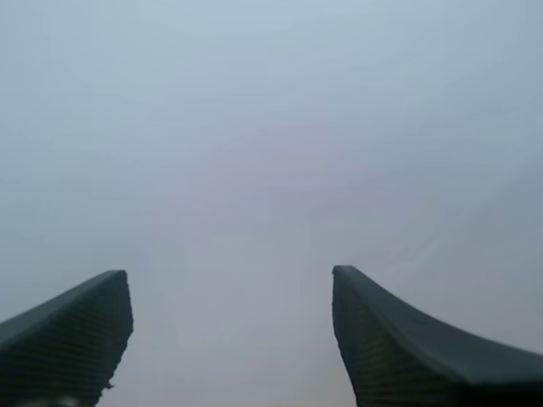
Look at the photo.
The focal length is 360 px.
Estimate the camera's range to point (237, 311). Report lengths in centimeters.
40.4 cm
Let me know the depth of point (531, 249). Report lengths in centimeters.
43.6 cm
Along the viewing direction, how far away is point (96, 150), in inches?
13.1 in
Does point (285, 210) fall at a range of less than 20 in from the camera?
Yes
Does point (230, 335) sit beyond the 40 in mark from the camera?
No
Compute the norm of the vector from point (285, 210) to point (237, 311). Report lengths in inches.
5.2 in
